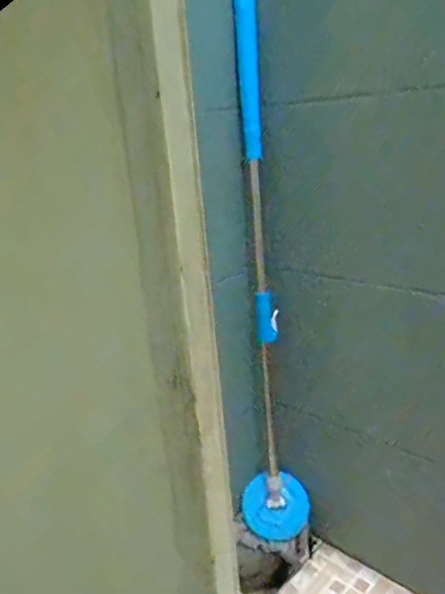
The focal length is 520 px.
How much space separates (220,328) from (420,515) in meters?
0.54

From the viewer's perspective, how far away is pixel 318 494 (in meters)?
1.13

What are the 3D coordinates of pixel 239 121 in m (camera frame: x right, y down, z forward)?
(0.031, -0.322, 0.958)

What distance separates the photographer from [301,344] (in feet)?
3.33

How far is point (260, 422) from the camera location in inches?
43.28

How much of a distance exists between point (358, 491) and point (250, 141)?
0.73 meters

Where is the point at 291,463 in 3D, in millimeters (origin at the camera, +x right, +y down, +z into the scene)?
(149, 358, 1135)

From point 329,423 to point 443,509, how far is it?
26.1 cm

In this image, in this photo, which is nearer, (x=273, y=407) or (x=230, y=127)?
(x=230, y=127)

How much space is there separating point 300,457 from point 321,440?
72 mm

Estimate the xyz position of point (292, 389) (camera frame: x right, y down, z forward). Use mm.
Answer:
(144, 189, 1072)

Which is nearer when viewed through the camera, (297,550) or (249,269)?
(249,269)

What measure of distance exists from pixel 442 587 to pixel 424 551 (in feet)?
0.23

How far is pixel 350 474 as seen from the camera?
3.533ft

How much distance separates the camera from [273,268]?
3.253 ft

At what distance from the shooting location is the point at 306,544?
112.7 cm

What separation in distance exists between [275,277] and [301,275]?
0.07 metres

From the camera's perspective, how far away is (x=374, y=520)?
1088mm

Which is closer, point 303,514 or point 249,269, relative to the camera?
point 249,269

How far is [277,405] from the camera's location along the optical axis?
3.608 ft

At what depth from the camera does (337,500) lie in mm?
1115
